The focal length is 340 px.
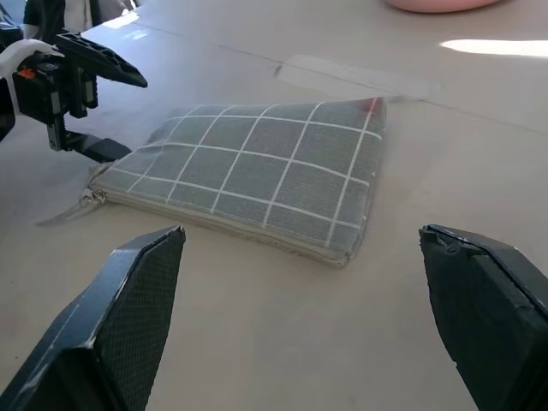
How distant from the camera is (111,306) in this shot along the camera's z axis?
0.198 ft

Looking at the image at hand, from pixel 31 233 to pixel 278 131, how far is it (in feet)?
0.734

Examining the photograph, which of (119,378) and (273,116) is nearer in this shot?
(119,378)

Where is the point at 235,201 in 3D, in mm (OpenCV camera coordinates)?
(-25, -2, 238)

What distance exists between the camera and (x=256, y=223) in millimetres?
226

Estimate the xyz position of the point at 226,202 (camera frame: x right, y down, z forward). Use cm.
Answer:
(-3.2, -0.2, 24.0)

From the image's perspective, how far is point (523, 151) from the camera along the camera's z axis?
232 mm

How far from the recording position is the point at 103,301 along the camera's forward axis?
0.202 ft

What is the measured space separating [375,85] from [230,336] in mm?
268

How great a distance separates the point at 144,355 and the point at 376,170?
0.204 meters

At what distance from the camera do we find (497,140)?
244 mm

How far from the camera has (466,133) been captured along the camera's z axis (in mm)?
255

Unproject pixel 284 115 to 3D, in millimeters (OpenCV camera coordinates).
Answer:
(11, -73, 273)

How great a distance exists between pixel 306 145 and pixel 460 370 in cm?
19.2

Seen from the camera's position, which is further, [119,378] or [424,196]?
[424,196]

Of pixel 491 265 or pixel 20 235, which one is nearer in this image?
pixel 491 265

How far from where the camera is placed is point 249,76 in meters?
0.399

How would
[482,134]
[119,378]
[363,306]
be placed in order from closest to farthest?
[119,378], [363,306], [482,134]

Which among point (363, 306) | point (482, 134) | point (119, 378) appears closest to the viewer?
point (119, 378)

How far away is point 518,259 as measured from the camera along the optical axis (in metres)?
0.069

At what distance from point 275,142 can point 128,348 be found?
0.211 m

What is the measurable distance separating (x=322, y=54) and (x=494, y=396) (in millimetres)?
400

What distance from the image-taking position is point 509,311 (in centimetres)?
6.2
